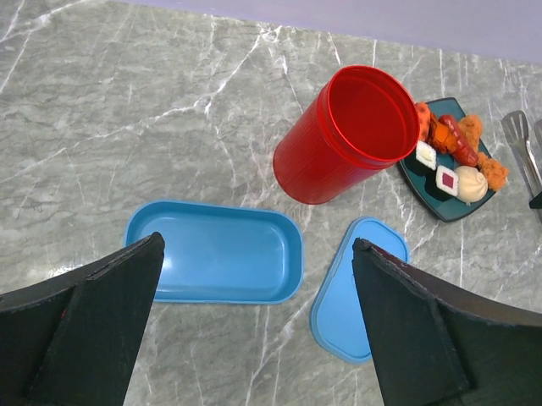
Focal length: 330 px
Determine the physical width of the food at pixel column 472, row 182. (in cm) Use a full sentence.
In reality, the food at pixel column 472, row 182 is 4 centimetres wide.

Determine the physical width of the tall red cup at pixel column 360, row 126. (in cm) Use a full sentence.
In reality, the tall red cup at pixel column 360, row 126 is 10 centimetres wide.

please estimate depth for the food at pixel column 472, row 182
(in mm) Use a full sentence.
The camera is separated from the food at pixel column 472, row 182 by 493 millimetres.

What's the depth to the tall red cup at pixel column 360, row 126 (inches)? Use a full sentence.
The tall red cup at pixel column 360, row 126 is at a depth of 15 inches.

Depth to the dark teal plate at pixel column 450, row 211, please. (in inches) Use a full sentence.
Looking through the camera, the dark teal plate at pixel column 450, row 211 is about 20 inches away.

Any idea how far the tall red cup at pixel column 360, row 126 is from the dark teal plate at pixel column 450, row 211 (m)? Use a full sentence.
The straight-line distance between the tall red cup at pixel column 360, row 126 and the dark teal plate at pixel column 450, row 211 is 0.22 metres.

